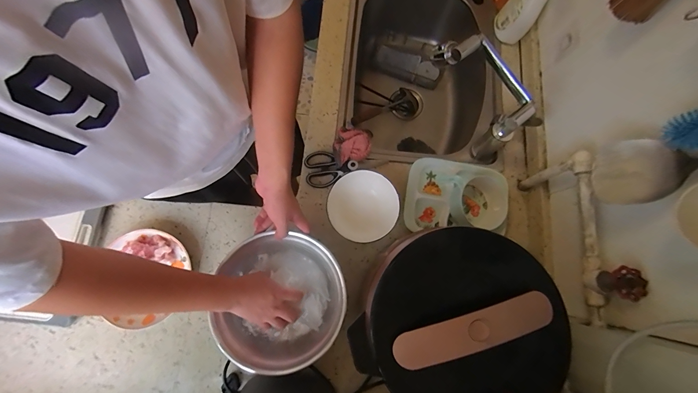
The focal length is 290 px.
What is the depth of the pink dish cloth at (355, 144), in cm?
68.1
